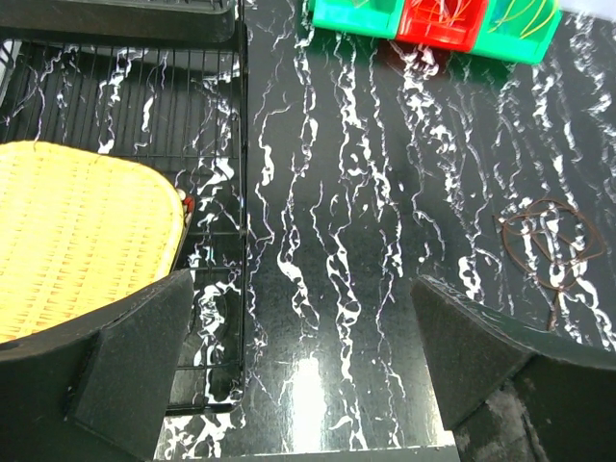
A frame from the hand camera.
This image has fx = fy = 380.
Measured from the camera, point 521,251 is four hundred seventy-nine millimetres away.
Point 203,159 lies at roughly four hundred twenty-seven millimetres from the camera.
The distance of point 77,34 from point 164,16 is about one hundred eight millimetres.
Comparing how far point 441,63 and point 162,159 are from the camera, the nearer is point 162,159.
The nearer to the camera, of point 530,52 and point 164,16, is point 164,16.
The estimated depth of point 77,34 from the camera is four hundred twenty-two millimetres.
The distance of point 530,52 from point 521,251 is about three hundred sixteen millimetres.
